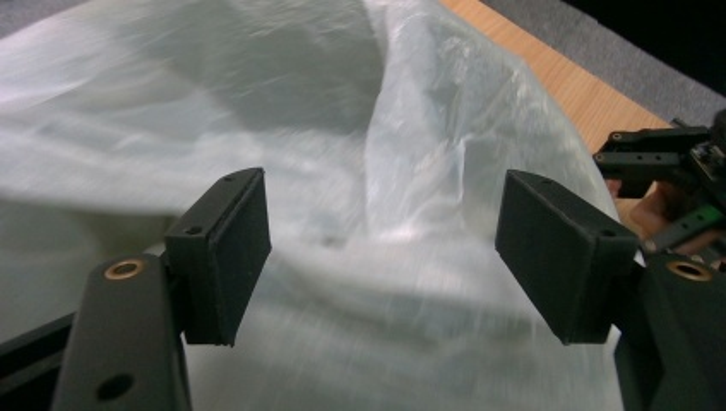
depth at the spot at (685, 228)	8.9 inches.
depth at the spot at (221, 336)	3.1 inches.
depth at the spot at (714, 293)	2.5 inches.
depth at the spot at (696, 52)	47.5 inches.
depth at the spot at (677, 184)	9.8 inches.
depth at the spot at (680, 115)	48.0 inches.
